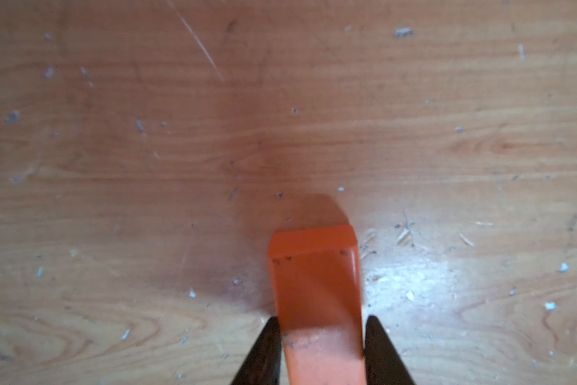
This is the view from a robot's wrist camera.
(1) To get the orange wooden block at (315, 281) straight ahead of the gripper, up or down in its camera view?
Solution: up
